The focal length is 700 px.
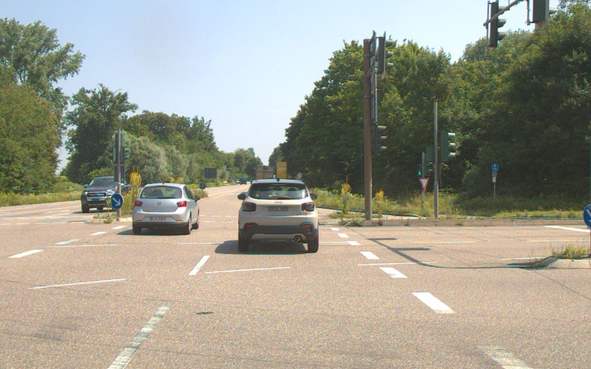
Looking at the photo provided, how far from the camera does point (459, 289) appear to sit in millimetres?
9936

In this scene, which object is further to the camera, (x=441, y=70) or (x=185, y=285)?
(x=441, y=70)

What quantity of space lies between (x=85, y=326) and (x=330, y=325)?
2.57 m

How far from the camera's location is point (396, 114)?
5325 centimetres

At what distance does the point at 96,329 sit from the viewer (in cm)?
724

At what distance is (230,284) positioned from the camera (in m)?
10.4

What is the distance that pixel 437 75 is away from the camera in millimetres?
50204

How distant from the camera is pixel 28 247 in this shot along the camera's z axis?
16068 mm

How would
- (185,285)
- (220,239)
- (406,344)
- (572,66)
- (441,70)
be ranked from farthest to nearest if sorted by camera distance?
1. (441,70)
2. (572,66)
3. (220,239)
4. (185,285)
5. (406,344)

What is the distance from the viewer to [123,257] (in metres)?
14.0

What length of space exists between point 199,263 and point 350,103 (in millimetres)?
47262

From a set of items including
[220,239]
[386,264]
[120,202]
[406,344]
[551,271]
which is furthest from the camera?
[120,202]

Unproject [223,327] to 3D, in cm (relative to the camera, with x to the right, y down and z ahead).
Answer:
(-75, 141, 731)

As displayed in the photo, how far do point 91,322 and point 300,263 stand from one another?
6.06 metres

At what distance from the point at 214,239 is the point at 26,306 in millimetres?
10332

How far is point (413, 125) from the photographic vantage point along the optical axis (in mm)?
49137

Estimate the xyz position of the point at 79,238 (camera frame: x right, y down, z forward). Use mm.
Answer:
(-5713, 1375, 18567)

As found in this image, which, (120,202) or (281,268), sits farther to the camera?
(120,202)

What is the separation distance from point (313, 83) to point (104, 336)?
67.1 metres

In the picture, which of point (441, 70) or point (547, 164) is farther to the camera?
point (441, 70)

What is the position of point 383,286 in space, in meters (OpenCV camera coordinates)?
(1.27, 1.41, 10.20)

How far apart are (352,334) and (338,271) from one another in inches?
188

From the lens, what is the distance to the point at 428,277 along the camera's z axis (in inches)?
439
